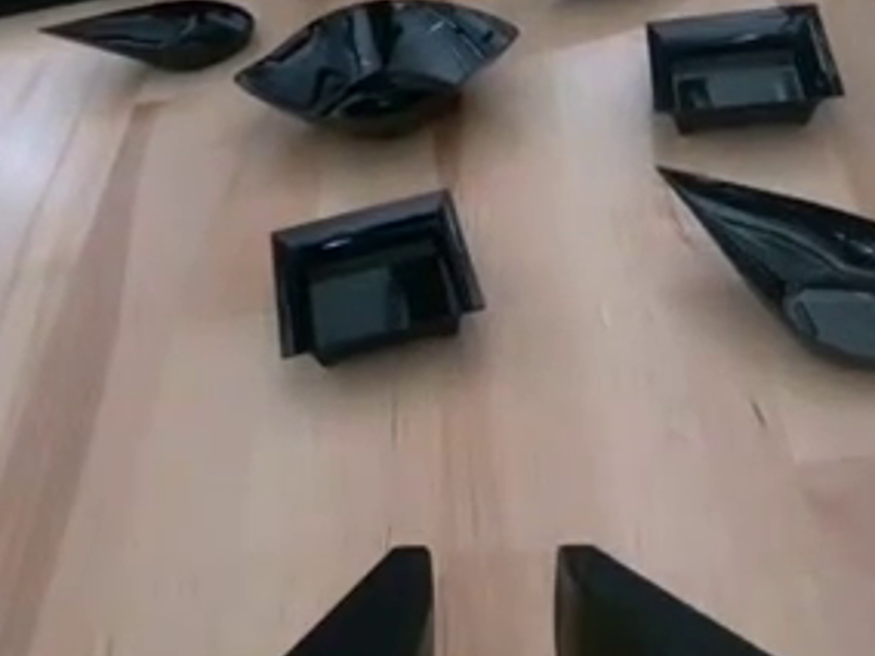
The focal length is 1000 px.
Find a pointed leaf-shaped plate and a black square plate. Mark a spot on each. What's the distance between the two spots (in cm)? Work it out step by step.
Pointed leaf-shaped plate: pixel (854, 287), depth ≈ 27.7 cm
Black square plate: pixel (747, 72), depth ≈ 35.8 cm
Difference in the image plane ≈ 8.9 cm
Depth difference = 35.8 − 27.7 = 8.1 cm
Total distance = √(difference in the image plane² + depth difference²) = √(8.9² + 8.1²) = 12.0 cm
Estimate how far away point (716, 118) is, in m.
0.347
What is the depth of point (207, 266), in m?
0.357
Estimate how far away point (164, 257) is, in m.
0.365
